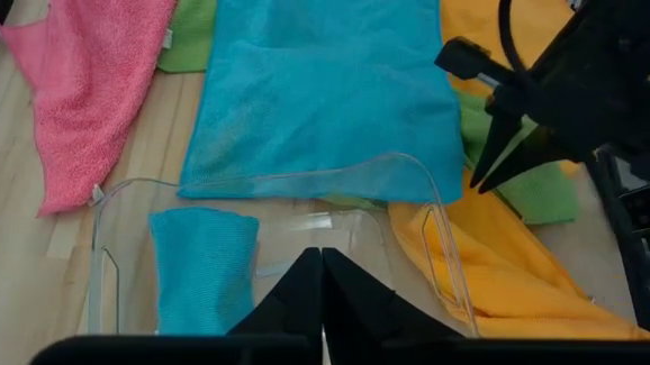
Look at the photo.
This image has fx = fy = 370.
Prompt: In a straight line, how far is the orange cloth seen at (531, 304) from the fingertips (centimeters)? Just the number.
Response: 30.4

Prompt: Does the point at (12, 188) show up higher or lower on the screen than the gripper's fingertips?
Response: higher

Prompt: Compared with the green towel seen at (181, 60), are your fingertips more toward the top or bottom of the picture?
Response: bottom

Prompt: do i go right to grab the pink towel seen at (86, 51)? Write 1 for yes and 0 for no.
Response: 0

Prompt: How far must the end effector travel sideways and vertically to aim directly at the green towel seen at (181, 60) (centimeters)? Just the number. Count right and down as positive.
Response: -14.1, -7.1

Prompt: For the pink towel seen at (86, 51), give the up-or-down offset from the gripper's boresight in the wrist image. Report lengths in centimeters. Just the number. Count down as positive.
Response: -8.0

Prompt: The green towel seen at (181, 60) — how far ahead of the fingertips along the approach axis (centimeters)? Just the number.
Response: 36.0

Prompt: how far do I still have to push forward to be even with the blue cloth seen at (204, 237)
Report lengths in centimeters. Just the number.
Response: 17.8

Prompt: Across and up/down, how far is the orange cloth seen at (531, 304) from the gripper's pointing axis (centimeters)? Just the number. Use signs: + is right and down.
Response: 20.3, 13.9

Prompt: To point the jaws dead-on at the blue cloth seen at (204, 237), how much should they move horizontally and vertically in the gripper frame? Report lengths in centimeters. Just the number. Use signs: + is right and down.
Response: -8.4, 7.2

